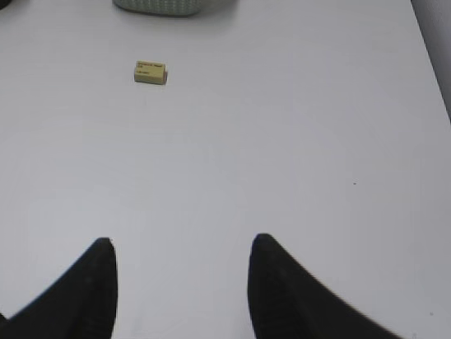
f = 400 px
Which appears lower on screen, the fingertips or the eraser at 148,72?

the fingertips

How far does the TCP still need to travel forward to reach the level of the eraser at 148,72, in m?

0.346

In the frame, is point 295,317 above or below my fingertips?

below

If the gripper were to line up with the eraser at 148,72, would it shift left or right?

left

